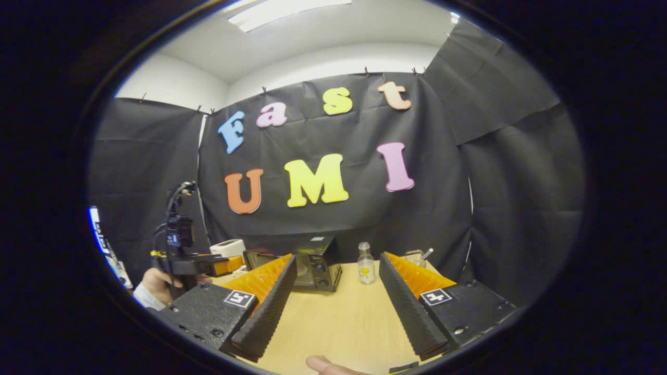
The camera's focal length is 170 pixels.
The estimated depth of pixel <257, 187> from the camera is 0.987 m.
Between the oven near <315, 264> and pixel <338, 214>, the distance is 0.422 m.
Seen from the camera, the oven near <315, 264> lies at a depth of 0.516 m.
The vector from pixel <238, 79> to pixel <257, 187> has a length of 1.831 m.
Pixel <318, 92> lies at roughly 0.986 m from the camera.
